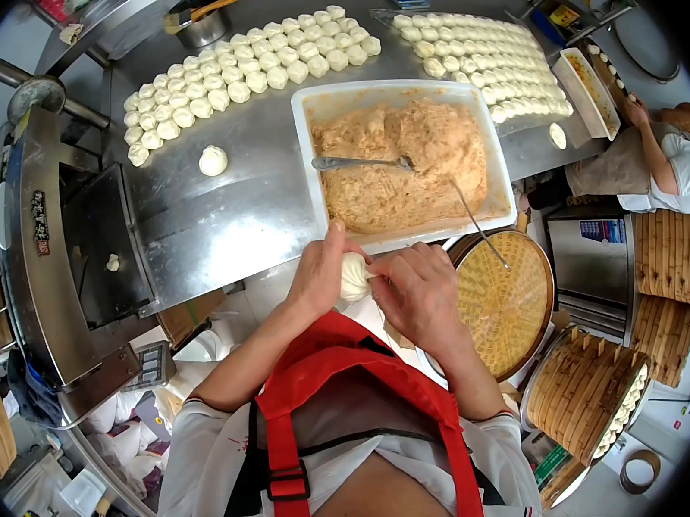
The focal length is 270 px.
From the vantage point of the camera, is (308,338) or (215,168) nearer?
(215,168)

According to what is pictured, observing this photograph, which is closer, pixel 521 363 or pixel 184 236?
pixel 184 236

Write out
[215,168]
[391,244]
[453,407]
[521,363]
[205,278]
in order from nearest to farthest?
1. [453,407]
2. [391,244]
3. [215,168]
4. [205,278]
5. [521,363]

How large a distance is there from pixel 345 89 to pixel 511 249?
0.666 m

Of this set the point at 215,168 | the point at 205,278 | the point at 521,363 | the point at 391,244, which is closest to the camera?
the point at 391,244

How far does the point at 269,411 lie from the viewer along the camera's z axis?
0.734ft

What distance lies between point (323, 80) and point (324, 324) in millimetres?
594

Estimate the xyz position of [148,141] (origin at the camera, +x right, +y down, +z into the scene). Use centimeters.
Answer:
(-41.0, -25.2, 40.2)

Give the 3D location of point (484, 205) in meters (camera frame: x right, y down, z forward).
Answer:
(0.284, -0.107, 0.474)

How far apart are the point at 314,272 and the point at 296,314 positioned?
50 mm

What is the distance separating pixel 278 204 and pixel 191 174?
0.196m

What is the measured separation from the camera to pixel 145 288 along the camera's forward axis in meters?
0.435

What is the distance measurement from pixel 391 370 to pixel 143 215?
0.548m

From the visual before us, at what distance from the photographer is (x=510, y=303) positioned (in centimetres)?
72.4

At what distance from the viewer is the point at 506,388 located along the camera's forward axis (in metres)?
1.123

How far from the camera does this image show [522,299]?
0.744 meters

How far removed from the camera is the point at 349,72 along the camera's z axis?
475 mm

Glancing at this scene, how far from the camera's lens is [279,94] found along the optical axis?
1.513 feet

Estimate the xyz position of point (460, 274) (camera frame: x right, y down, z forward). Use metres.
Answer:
(0.324, 0.044, 0.689)

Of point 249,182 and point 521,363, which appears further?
point 521,363

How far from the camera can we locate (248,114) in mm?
455

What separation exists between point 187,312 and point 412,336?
2.123ft

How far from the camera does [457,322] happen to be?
0.256 metres
